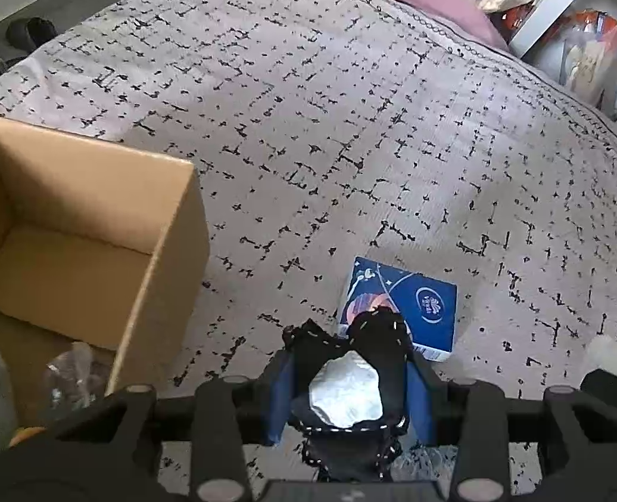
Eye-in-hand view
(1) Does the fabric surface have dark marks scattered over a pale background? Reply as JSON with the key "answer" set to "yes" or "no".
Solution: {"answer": "yes"}
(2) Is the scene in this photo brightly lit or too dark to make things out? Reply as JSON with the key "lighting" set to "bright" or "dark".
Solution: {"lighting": "bright"}
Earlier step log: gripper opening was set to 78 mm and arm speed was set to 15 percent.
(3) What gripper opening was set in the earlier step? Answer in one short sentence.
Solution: The gripper opening was set to 78 mm.
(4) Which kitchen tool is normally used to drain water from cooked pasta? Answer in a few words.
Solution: A colander or strainer
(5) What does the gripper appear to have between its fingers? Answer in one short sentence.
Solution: A crumpled, shiny silvery-white item appears to be between its fingers.
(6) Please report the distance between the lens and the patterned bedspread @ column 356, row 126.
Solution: 15.6 inches
